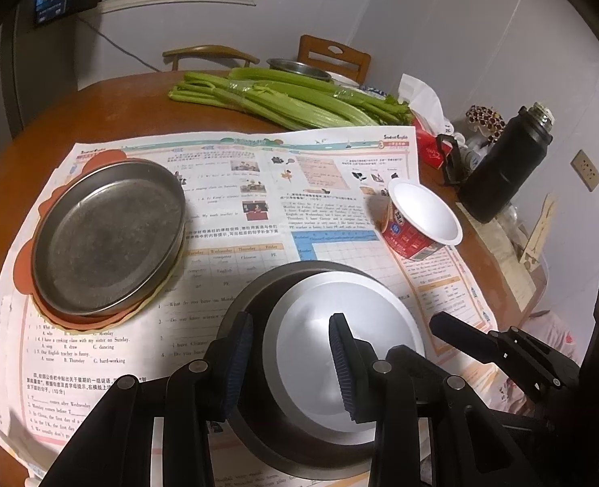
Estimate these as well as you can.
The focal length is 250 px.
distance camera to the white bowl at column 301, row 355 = 13.3cm.
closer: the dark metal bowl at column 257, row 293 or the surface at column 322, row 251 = The dark metal bowl at column 257, row 293.
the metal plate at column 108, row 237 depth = 15.3cm.
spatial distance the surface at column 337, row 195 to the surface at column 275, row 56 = 128.0cm.
